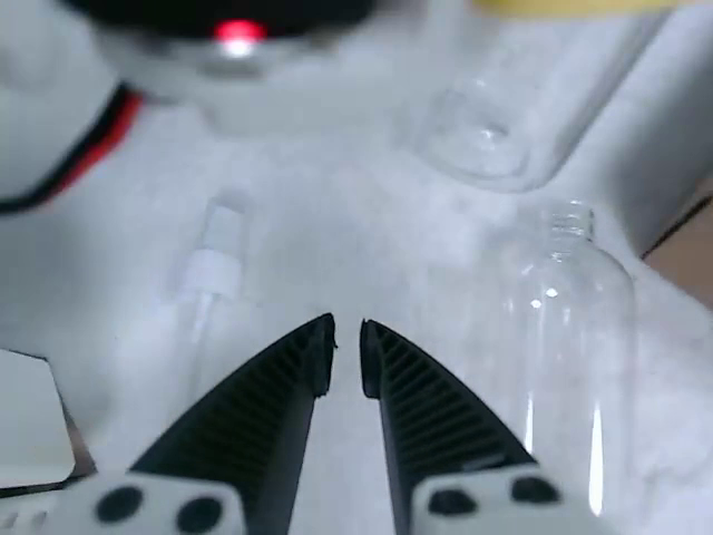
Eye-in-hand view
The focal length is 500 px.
**Question:** closer to camera: point (650, 47) or point (548, 366)?
**Answer:** Point (548, 366).

**Question:** the uncapped bottle at (563, 307) or point (254, 439) nearer to camera
**Answer:** Point (254, 439).

**Question:** Which is at less depth: point (59, 233) or point (230, 456)?
**Answer:** Point (230, 456).

**Question:** Could you estimate how far point (452, 429) is from the camera?
**Answer:** ~91 millimetres.

